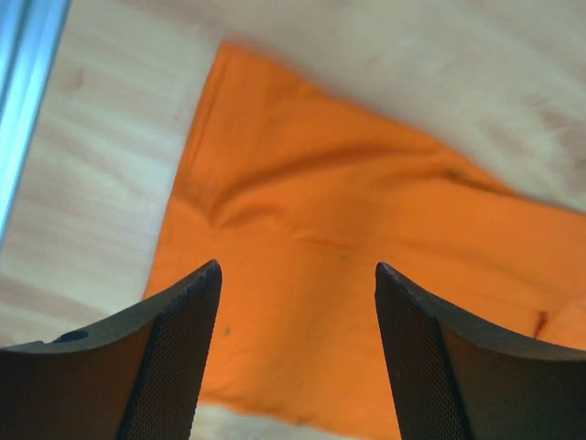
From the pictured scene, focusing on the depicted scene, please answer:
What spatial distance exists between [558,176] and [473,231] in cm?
9.6

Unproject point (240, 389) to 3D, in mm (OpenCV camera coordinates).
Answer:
(-57, 161, 344)

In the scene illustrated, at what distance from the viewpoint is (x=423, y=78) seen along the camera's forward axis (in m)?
0.282

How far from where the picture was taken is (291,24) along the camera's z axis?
0.257 metres

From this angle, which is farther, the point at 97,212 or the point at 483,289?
the point at 483,289

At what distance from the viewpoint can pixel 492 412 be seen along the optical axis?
0.061m

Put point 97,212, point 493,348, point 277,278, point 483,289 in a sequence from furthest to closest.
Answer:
point 483,289, point 277,278, point 97,212, point 493,348

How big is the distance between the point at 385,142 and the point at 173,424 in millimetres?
248

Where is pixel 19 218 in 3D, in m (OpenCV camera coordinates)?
(-0.214, -0.003, 0.270)

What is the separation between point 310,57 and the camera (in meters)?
0.266

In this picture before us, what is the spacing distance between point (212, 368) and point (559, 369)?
1.087 feet

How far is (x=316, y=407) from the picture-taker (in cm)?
36.5

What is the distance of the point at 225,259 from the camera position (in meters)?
0.303

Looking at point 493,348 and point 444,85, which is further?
point 444,85

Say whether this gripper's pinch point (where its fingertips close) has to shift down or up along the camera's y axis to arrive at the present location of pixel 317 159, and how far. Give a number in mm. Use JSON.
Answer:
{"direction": "up", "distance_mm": 70}

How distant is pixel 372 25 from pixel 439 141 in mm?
107

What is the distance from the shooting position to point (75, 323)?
0.988 ft

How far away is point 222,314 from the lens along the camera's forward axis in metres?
0.318

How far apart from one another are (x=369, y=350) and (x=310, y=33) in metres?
0.287

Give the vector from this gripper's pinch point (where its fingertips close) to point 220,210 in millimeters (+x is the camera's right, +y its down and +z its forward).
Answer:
(-62, -30, 138)

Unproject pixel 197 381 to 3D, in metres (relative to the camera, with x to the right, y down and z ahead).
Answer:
(-0.033, 0.052, 0.116)

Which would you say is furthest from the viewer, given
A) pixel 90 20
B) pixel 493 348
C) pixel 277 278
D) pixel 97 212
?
pixel 277 278

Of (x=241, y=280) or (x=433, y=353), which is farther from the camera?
(x=241, y=280)

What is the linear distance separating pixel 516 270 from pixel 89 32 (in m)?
0.410

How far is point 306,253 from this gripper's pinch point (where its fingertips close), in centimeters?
16.2

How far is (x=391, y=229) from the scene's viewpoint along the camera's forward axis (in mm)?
313

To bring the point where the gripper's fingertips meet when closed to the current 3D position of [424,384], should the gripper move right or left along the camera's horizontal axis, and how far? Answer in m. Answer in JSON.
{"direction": "right", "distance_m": 0.033}
